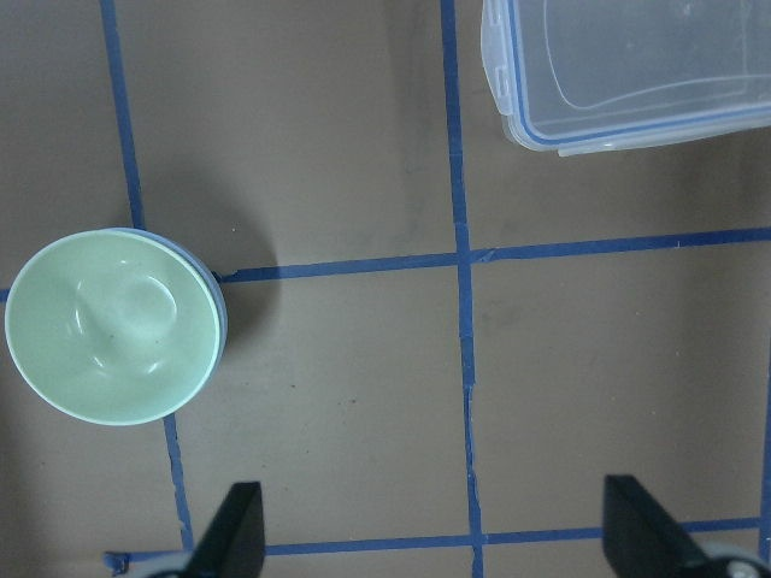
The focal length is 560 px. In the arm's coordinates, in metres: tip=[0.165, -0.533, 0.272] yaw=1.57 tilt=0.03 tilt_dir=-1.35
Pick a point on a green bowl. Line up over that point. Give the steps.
Green bowl: at (116, 318)
Where the gripper would land: (416, 320)
Gap right in the image ≈ -0.231 m
Gap up in the image ≈ 0.008 m
Image right, in the arm's axes = (cos(yaw), sin(yaw)) = (cos(1.57), sin(1.57)) = (0.001, 1.000)
Image up, in the arm's axes = (-sin(yaw), cos(yaw)) = (-1.000, 0.001)
Move = gap right · image right + gap up · image up = -0.231 · (0.001, 1.000) + 0.008 · (-1.000, 0.001) = (-0.008, -0.231) m
New position = tip + move = (0.165, -0.533) + (-0.008, -0.231) = (0.157, -0.764) m
Distance to move = √((-0.008)² + (-0.231)²) = 0.231 m
Lined up before the move (within 0.02 m)? 0.231 ≥ 0.02, so no
